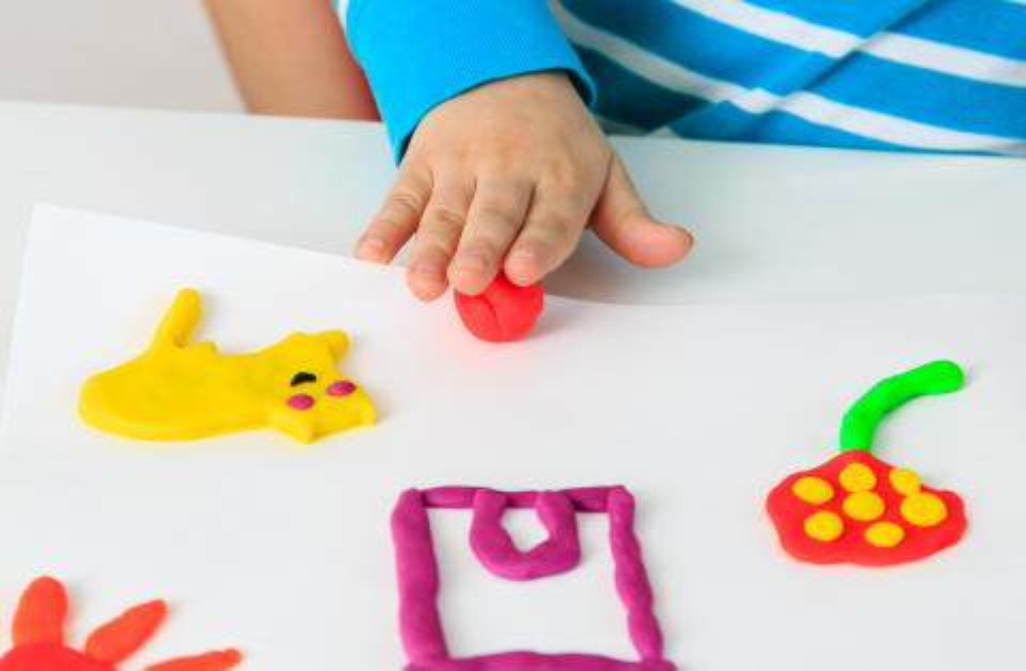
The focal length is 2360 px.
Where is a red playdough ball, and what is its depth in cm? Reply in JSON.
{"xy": [501, 310], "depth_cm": 61.8}
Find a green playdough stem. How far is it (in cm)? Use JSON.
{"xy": [894, 398], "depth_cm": 59.4}
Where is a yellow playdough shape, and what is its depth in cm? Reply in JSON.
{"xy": [225, 387], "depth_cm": 59.7}
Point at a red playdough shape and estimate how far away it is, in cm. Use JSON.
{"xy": [856, 528], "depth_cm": 55.2}
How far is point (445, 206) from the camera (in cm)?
65.3
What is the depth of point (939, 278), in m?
0.659
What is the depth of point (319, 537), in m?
0.549
